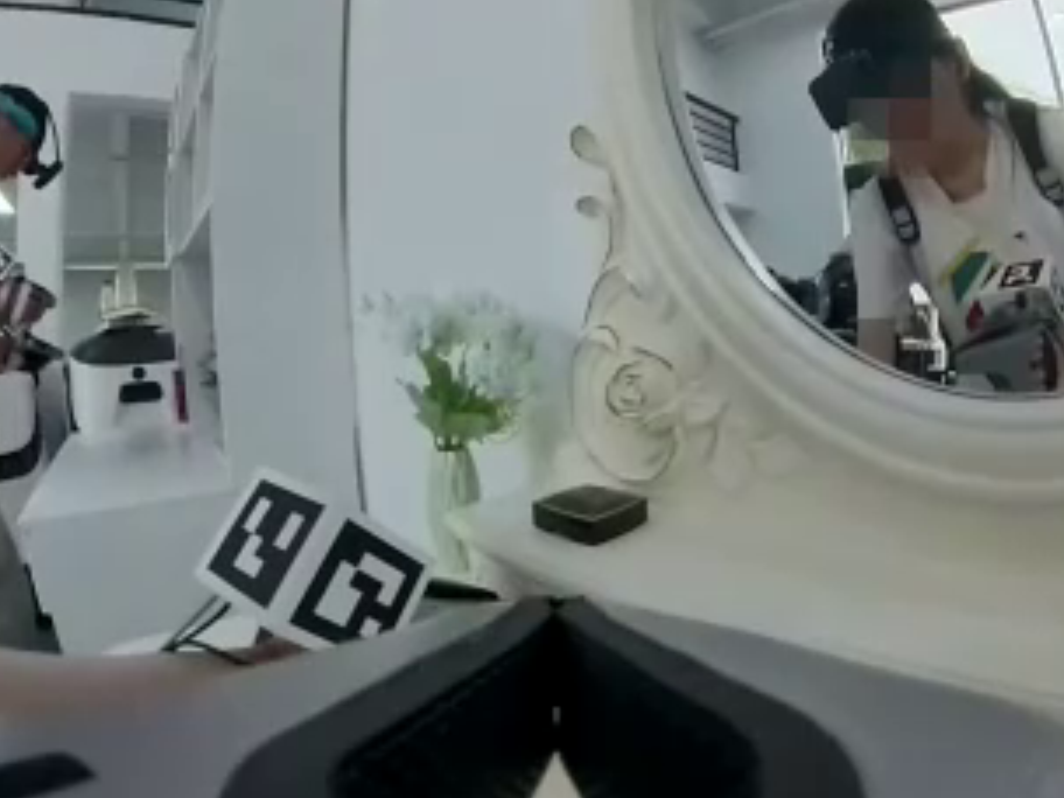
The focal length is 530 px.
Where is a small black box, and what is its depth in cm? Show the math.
Location: (586, 516)
Opposite edges: (533, 516), (645, 516)
Apparent span = 645 - 533 = 112 px
Physical span ~ 8.2 cm
Depth = focal length * physical span / apparent span = 530 * 8.2 / 112 = 38.8 cm
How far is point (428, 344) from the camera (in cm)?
43.2
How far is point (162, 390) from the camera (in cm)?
165.9
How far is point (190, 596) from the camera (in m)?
0.743
